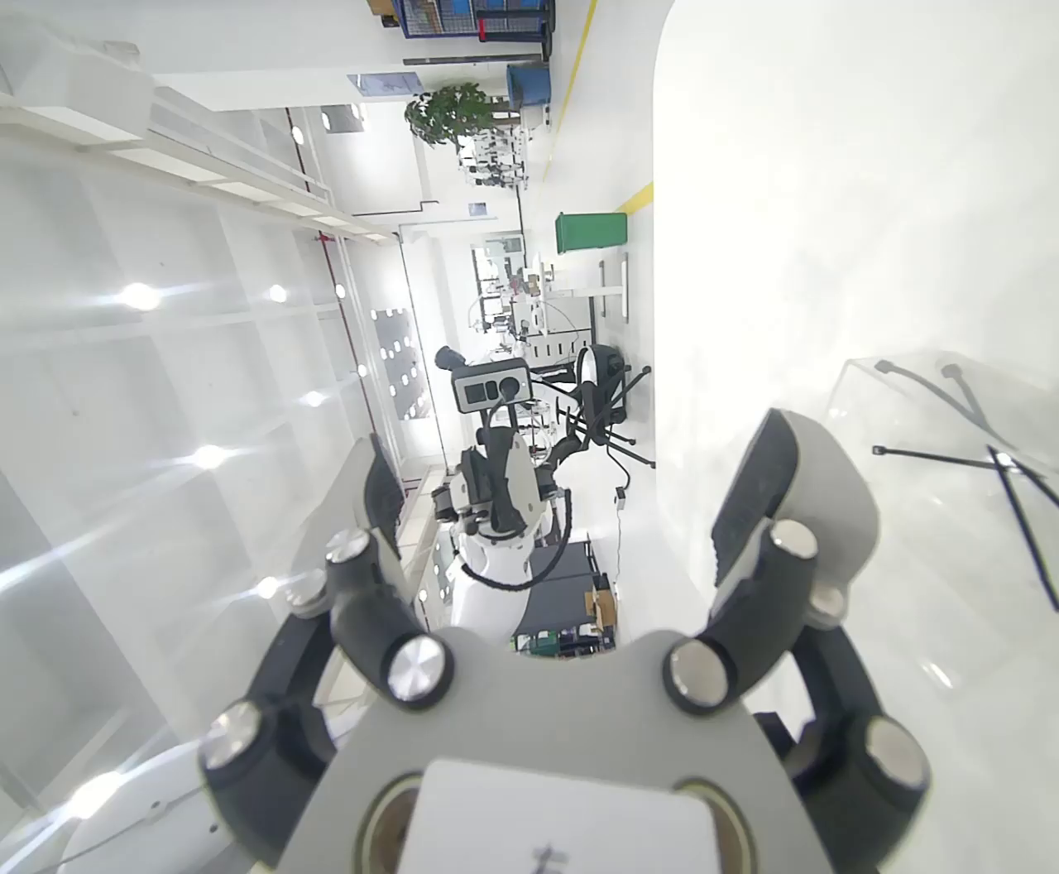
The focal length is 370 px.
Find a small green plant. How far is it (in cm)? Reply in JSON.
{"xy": [447, 113], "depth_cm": 441.2}
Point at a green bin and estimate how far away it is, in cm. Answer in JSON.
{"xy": [586, 228], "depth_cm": 240.7}
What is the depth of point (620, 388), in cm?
287.7
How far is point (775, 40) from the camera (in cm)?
22.3
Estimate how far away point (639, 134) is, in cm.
207.1
